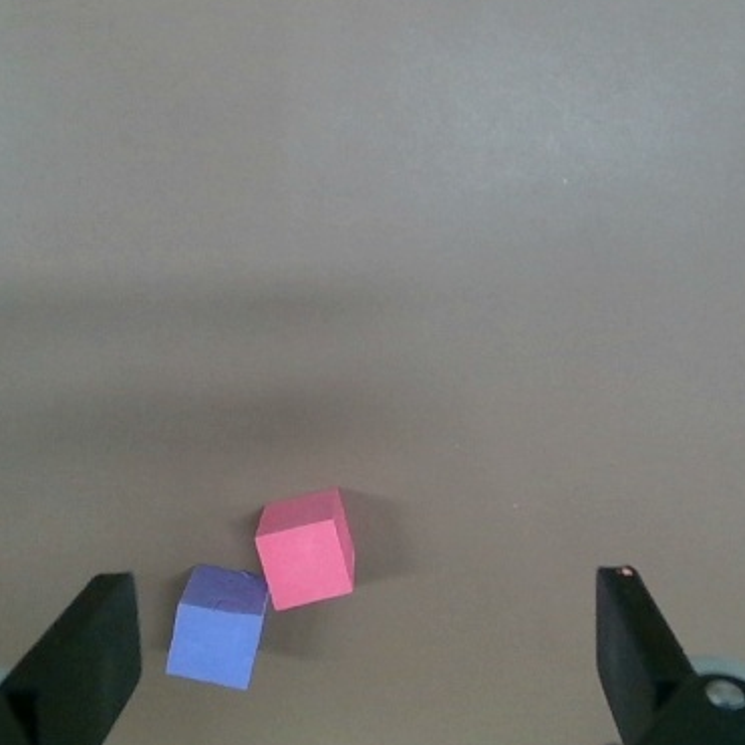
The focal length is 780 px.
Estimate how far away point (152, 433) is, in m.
0.606
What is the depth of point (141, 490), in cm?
61.2
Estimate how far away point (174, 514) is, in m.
0.615
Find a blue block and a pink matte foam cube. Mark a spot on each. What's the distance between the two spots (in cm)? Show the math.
Blue block: at (222, 605), depth ≈ 57.7 cm
Pink matte foam cube: at (303, 534), depth ≈ 56.0 cm
Offset across the image ≈ 8.6 cm
Depth offset = 57.7 − 56.0 = 1.7 cm
Distance = √(offset across the image² + depth offset²) = √(8.6² + 1.7²) = 8.8 cm
